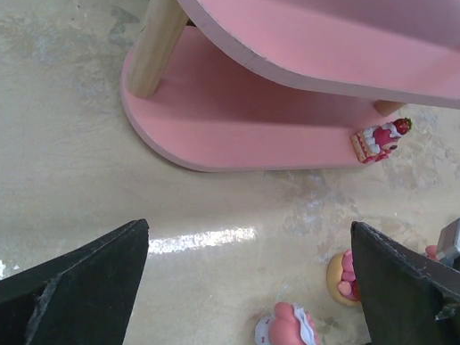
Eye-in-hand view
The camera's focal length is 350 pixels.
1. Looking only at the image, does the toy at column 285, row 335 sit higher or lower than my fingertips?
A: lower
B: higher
A
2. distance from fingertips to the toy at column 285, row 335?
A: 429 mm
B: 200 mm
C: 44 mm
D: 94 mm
B
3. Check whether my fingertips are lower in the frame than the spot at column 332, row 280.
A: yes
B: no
B
